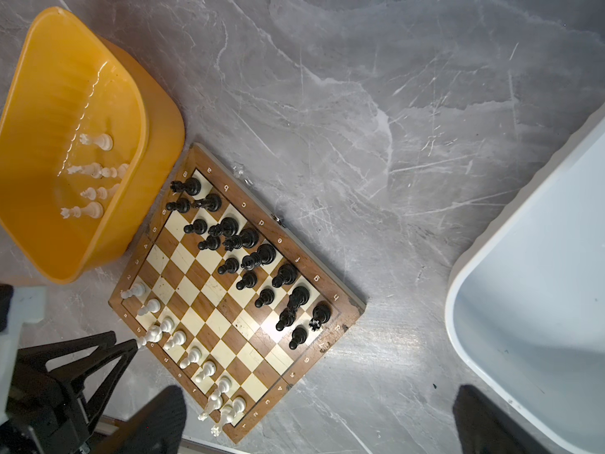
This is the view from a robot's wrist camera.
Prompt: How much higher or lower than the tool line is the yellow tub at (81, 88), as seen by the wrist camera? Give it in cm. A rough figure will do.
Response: up: 9

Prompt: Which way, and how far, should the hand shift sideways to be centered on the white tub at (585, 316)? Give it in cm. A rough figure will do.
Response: right: 22

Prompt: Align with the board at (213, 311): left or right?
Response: left

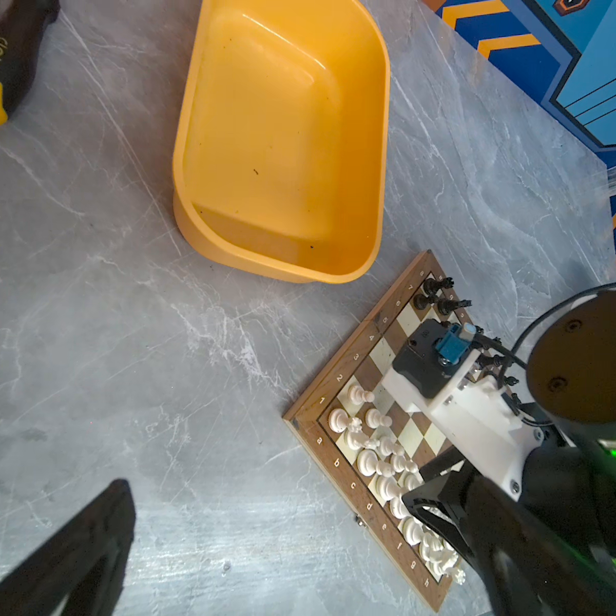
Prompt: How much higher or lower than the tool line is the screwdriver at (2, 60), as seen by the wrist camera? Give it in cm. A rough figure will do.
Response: up: 12

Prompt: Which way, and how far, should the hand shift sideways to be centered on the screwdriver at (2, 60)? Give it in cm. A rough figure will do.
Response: left: 17

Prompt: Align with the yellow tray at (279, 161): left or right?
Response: left

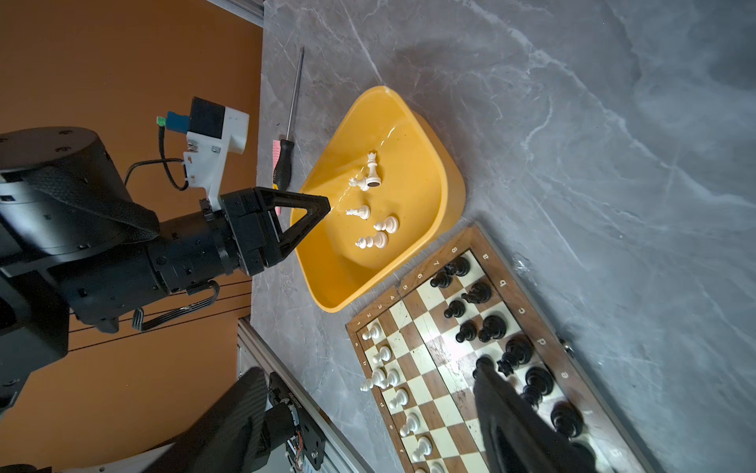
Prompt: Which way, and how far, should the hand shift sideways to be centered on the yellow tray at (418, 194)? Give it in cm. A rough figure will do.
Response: right: 6

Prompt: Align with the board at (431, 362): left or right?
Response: right

